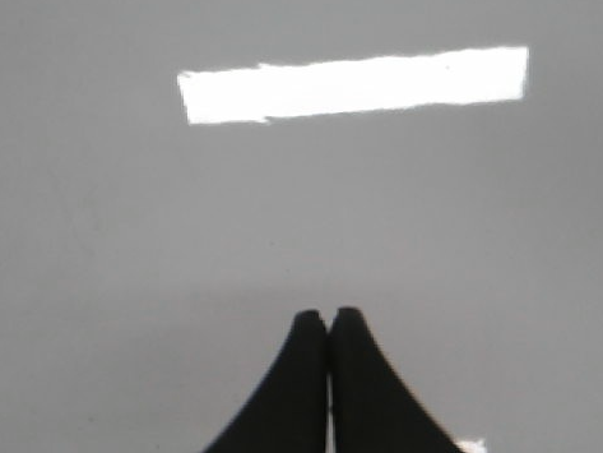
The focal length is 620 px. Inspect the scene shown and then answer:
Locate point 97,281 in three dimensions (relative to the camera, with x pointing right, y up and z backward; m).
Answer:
(-0.067, -0.018, -0.210)

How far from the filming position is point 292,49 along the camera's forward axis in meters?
0.228

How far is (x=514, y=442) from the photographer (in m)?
0.192

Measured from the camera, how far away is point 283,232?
21.1 centimetres

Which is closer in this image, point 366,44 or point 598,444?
point 598,444

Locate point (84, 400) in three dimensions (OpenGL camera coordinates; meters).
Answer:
(-0.067, -0.053, -0.201)

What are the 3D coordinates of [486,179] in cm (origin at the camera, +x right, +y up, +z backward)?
(6.4, 1.6, -21.3)

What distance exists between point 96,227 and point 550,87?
0.547 feet

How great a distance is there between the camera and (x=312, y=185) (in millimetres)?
215

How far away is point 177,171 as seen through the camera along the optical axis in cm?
21.8

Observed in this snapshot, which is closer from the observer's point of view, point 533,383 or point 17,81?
point 533,383

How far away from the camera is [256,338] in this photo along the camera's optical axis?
0.203m

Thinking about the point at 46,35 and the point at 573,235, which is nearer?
the point at 573,235

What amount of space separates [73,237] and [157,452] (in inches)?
2.92

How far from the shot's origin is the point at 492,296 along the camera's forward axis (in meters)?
0.203

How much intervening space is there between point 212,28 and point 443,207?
0.353ft

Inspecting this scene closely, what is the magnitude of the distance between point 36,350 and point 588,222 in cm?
18.5

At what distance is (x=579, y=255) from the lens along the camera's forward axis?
20.5 centimetres

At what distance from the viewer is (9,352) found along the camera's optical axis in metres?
0.205

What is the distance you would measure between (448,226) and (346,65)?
7.0 cm
